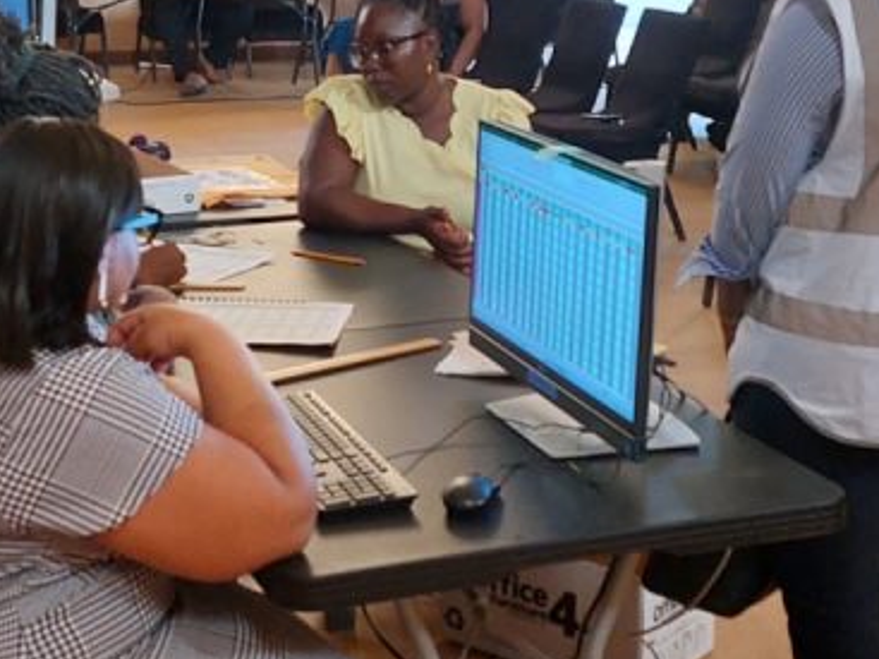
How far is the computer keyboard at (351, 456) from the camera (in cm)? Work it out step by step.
Endpoints: (289, 391), (404, 508)
Actual size ≈ 18.7 cm
Size in pixels = √((404 − 289)² + (508 − 391)²) = 164 px
Focal length ≈ 1720 px
Distance from the camera = focal length × actual size / size in pixels = 1720 × 18.7 / 164 = 196.1 cm
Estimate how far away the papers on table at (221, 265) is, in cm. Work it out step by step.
Endpoints: (185, 258), (273, 258)
Actual size ≈ 15.1 cm
Size in pixels = 273 − 185 = 88 px
Distance from the camera = focal length × actual size / size in pixels = 1720 × 15.1 / 88 = 295.1 cm
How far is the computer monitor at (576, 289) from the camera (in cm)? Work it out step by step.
Endpoints: (486, 124), (638, 451)
Actual size ≈ 43.1 cm
Size in pixels = √((638 − 486)² + (451 − 124)²) = 361 px
Distance from the camera = focal length × actual size / size in pixels = 1720 × 43.1 / 361 = 205.4 cm
